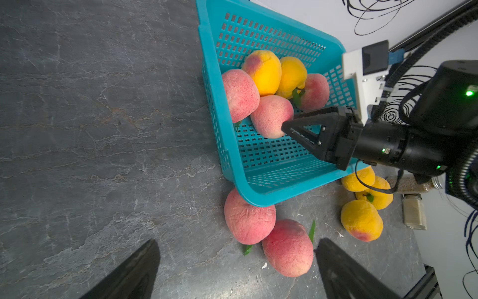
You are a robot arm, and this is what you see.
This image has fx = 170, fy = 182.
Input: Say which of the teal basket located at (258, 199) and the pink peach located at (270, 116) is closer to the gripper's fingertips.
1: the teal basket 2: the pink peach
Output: 1
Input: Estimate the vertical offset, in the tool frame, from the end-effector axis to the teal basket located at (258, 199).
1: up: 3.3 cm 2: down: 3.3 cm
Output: 2
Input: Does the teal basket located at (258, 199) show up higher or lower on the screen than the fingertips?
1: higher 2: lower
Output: 1
